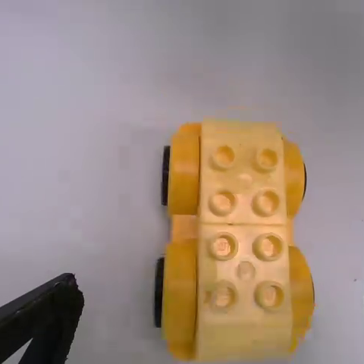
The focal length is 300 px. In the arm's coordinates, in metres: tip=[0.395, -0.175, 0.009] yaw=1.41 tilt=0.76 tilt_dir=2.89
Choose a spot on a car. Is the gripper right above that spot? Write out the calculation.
Car: at (244, 249)
Going straight down, the gripper lands at: (223, 292)
Gap right in the picture ≈ 0.007 m
Gap up in the picture ≈ 0.013 m
Picture right, in the arm's axes = (cos(yaw), sin(yaw)) = (cos(1.41), sin(1.41)) = (0.160, 0.987)
Picture up, in the arm's axes = (-sin(yaw), cos(yaw)) = (-0.987, 0.160)
Move = gap right * picture right + gap up * picture up = 0.007 * (0.160, 0.987) + 0.013 * (-0.987, 0.160) = (-0.012, 0.009) m
New position = tip + move = (0.395, -0.175) + (-0.012, 0.009) = (0.383, -0.166) m
Length of the move = sqrt((-0.012)^2 + 0.009^2) = 0.015 m
Lined up (within 0.02 m)? 0.015 < 0.02, so yes
